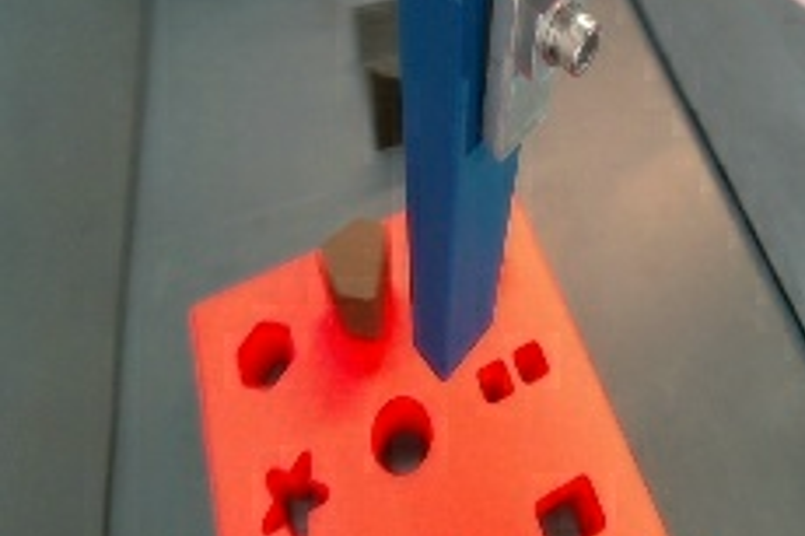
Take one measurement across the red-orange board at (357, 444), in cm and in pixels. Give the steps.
True size ≈ 23.8 cm
Opposite edges: (212, 463), (611, 413)
Size in the image = √((611 − 212)² + (463 − 413)²) = 402 px
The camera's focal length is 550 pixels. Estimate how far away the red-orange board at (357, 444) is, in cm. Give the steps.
Depth = focal length × true size / size in the image = 550 × 23.8 / 402 = 32.6 cm
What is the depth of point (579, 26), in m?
0.108
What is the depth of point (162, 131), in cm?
49.5
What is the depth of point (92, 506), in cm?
34.3
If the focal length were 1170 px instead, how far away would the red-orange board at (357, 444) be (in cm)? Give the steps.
Depth = focal length × true size / size in the image = 1170 × 23.8 / 402 = 69.3 cm
